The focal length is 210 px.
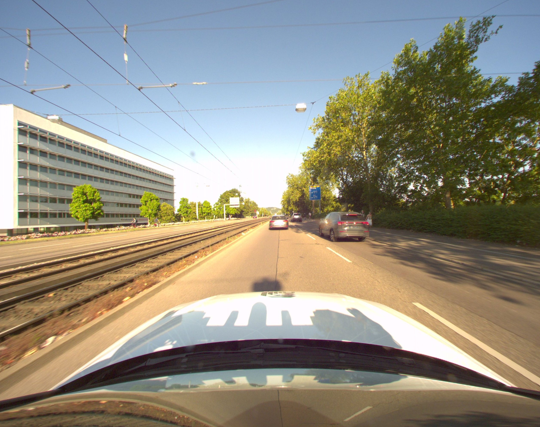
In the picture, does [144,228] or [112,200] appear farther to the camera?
[112,200]

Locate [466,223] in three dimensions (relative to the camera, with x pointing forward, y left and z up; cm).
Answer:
(1027, -1000, -50)

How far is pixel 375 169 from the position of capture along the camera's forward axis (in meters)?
24.8

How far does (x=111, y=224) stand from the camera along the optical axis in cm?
6583

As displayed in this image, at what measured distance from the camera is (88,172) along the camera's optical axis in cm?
5891

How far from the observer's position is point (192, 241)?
13833 millimetres

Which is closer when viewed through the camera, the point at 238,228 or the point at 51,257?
the point at 51,257

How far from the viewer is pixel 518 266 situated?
533 cm

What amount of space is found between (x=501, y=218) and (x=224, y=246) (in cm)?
1223

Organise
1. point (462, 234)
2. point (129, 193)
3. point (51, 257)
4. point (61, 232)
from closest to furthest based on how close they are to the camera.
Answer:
1. point (51, 257)
2. point (462, 234)
3. point (61, 232)
4. point (129, 193)

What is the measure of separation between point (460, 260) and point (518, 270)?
3.98 feet

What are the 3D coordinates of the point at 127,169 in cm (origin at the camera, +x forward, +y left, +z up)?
(7303, 4907, 1513)

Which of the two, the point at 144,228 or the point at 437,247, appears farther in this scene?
the point at 144,228

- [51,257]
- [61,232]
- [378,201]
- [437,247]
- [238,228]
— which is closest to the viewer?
[437,247]

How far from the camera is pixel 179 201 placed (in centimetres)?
5440

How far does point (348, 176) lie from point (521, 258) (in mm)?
28223

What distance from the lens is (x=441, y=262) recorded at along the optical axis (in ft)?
20.9

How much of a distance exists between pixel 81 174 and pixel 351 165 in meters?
67.9

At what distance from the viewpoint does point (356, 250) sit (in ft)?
28.2

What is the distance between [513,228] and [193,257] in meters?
12.7

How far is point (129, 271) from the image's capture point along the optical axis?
6677mm

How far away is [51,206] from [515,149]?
7633 cm

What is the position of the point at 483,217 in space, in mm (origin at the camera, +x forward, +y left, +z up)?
(9591, -10136, -196)
